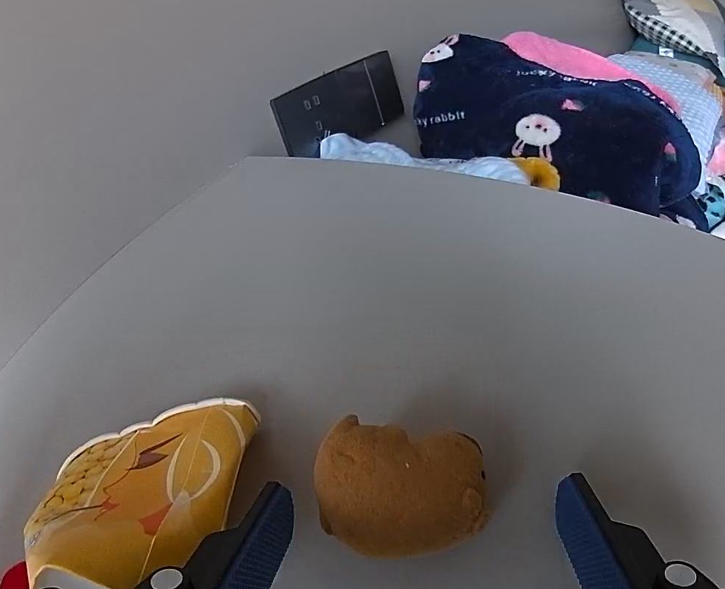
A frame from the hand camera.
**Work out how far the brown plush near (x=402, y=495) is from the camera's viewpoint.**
Depth: 10 centimeters.

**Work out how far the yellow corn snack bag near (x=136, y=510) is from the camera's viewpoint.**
Depth: 10 centimeters.

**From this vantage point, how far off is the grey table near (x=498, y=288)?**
It's roughly 18 centimeters from the lens.

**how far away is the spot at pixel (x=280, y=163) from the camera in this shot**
36 centimeters from the camera.

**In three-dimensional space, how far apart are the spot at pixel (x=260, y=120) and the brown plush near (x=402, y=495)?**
It's about 39 centimeters.

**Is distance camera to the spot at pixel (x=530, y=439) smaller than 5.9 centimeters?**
no

